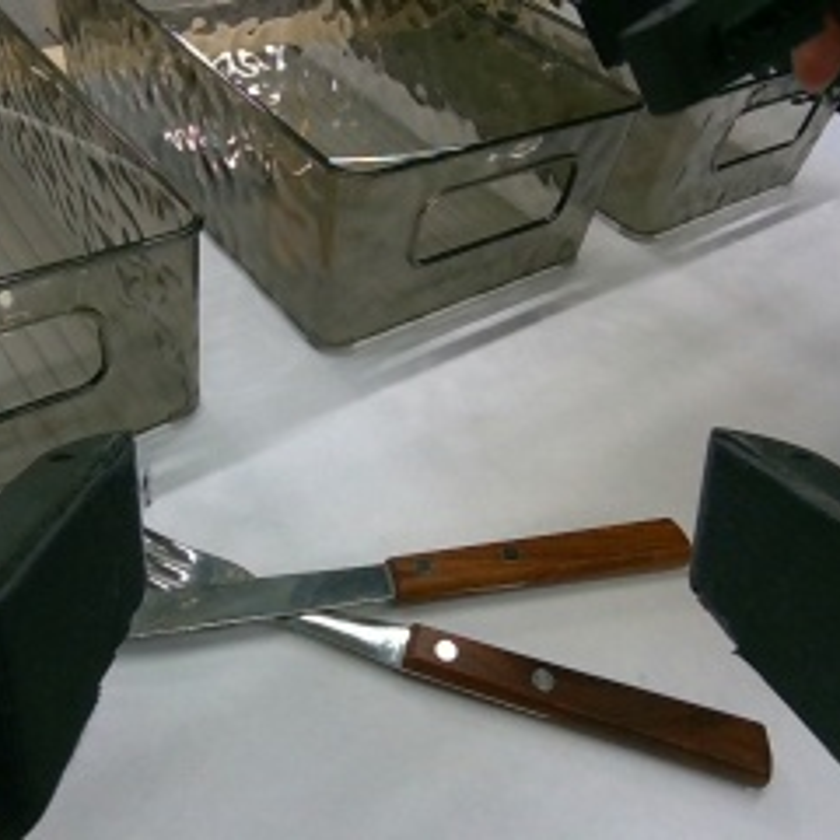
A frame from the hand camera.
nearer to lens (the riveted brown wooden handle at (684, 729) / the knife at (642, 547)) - the riveted brown wooden handle
